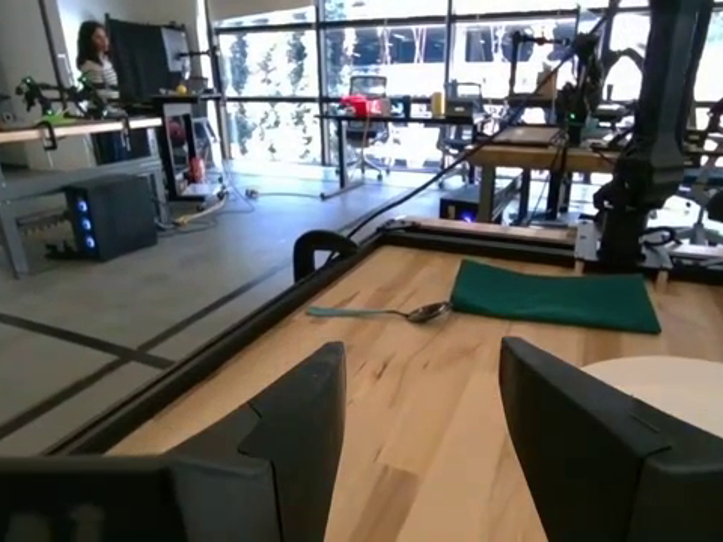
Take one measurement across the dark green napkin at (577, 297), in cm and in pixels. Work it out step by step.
Actual size ≈ 22.8 cm
Opposite edges: (455, 284), (651, 305)
Apparent size = √((651 − 455)² + (305 − 284)²) = 197 px
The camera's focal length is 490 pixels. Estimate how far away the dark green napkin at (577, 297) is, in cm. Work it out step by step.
Distance from the camera = focal length × actual size / apparent size = 490 × 22.8 / 197 = 56.7 cm
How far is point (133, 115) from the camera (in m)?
3.703
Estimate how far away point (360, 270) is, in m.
0.714
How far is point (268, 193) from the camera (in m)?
5.136
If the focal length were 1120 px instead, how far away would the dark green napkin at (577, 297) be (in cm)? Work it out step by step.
Distance from the camera = focal length × actual size / apparent size = 1120 × 22.8 / 197 = 129.6 cm
